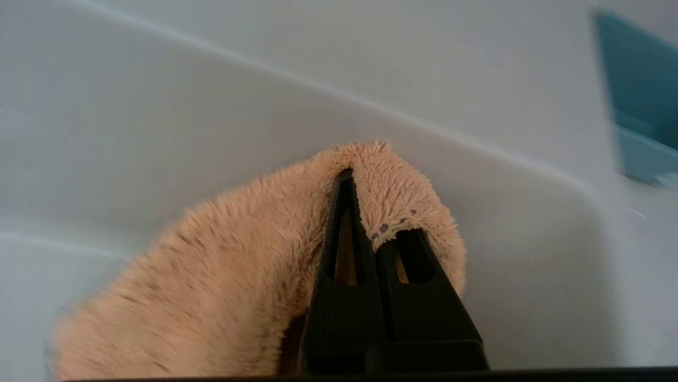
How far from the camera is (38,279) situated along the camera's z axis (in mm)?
157

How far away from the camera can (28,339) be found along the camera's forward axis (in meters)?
0.150

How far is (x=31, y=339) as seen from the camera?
150 mm
